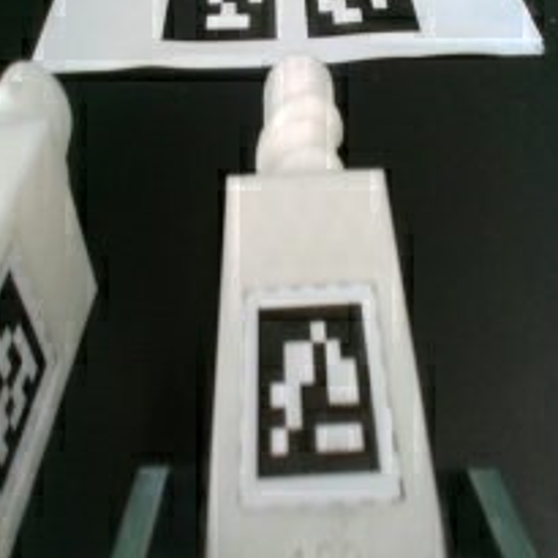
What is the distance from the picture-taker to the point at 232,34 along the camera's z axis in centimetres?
18.7

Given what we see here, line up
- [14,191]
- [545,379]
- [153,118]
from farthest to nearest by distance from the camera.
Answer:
[153,118]
[545,379]
[14,191]

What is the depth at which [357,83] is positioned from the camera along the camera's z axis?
171mm

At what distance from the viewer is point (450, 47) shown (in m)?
0.180

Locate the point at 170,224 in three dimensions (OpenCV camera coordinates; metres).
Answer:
(-0.036, -0.010, 0.141)

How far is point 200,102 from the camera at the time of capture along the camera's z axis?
168 mm

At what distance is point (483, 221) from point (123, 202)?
119 millimetres

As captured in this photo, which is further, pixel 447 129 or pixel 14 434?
pixel 447 129

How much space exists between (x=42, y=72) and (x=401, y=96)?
125 millimetres

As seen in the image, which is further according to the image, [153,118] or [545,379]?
[153,118]

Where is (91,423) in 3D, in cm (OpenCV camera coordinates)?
(-4.9, 2.1, 11.3)

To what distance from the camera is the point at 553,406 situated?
0.370 feet

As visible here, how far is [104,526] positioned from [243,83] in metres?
0.107

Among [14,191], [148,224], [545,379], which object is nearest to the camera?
[14,191]

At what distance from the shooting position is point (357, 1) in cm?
19.6

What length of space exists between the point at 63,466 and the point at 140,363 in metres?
0.023

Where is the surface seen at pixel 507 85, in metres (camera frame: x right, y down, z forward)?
(0.091, -0.043, 0.169)

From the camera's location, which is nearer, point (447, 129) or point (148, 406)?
point (148, 406)

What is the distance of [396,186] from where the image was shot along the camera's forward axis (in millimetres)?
147

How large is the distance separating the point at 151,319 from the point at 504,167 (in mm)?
123

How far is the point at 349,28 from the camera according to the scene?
187 millimetres

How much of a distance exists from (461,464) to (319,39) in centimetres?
11.7

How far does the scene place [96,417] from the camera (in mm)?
113
